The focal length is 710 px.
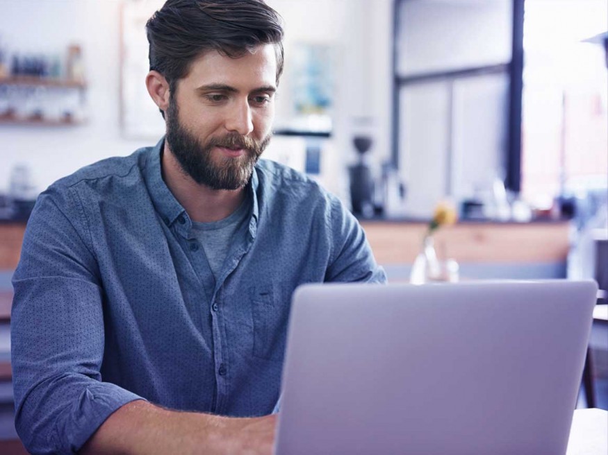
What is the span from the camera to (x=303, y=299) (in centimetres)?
65

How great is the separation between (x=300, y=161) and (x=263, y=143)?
10.1 ft

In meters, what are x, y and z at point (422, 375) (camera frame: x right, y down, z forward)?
(0.12, 0.15, 0.71)

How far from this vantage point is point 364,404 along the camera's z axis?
70cm

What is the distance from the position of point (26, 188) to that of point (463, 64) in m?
3.82

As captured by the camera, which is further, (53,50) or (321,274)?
(53,50)

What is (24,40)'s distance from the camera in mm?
4996

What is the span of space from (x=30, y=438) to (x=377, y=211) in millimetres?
3178

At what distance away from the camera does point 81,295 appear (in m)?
1.10

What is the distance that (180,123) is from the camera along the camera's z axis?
4.31 ft

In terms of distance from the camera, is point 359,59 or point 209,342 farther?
point 359,59

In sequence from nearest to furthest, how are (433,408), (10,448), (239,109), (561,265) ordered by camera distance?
(433,408)
(239,109)
(10,448)
(561,265)

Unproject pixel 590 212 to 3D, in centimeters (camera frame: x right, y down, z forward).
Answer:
(210, -11, 518)

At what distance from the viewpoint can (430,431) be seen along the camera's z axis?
73cm

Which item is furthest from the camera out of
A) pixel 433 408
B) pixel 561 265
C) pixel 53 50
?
pixel 53 50

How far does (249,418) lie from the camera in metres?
0.86

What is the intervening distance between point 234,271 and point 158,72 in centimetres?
41

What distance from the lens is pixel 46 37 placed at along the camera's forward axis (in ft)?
16.6

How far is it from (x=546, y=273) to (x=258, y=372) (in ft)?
10.0

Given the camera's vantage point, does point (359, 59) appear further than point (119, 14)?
Yes

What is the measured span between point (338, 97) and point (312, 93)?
254 millimetres

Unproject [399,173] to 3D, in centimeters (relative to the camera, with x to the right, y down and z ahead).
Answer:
(85, -48, 631)

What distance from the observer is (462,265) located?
12.3 ft
